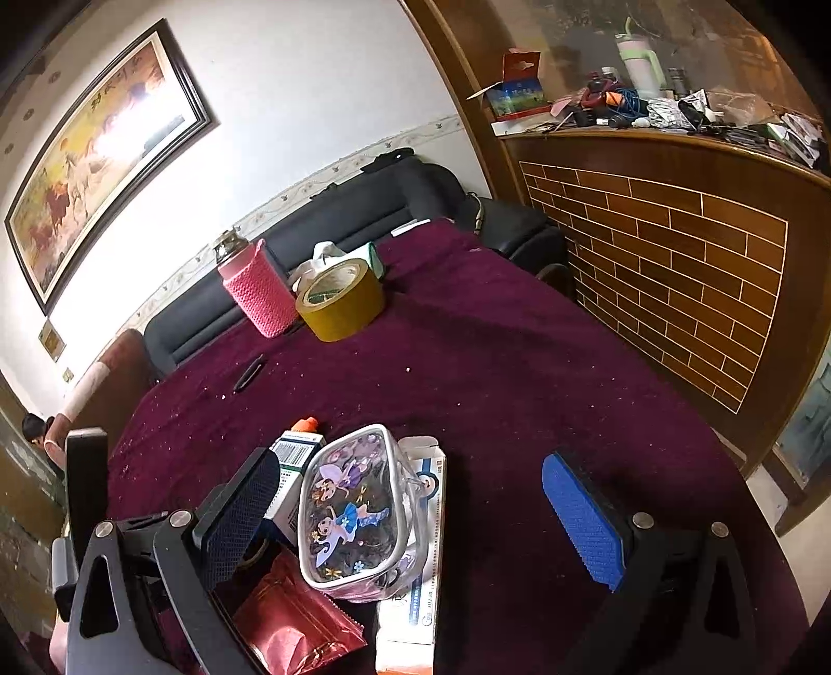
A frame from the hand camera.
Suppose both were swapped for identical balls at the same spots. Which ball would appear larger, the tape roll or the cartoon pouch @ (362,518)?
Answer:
The cartoon pouch
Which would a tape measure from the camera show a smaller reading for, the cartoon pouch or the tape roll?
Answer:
The cartoon pouch
